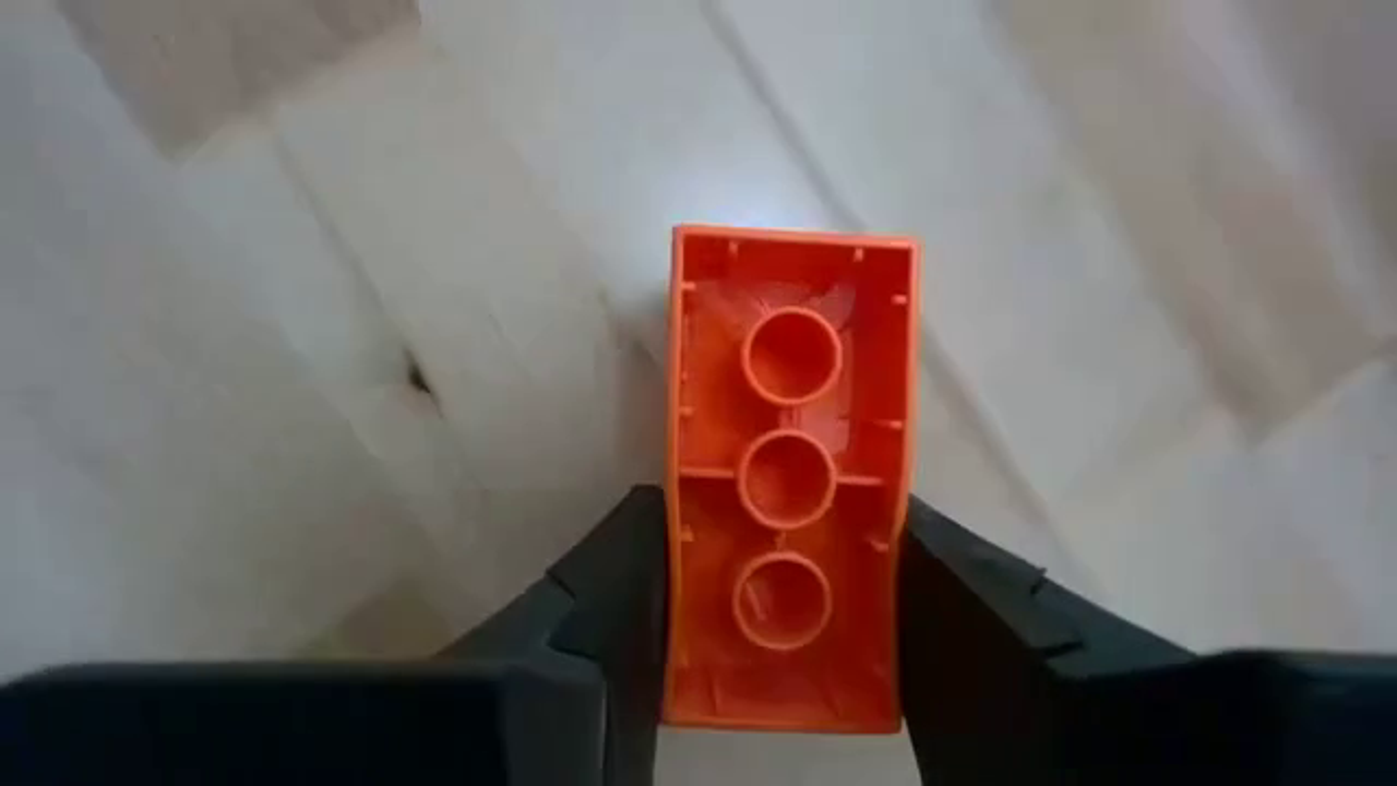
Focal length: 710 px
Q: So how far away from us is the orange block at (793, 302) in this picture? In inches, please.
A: 3.8 inches
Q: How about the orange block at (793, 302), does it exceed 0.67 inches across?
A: yes
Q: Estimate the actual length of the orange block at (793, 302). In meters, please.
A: 0.063 meters
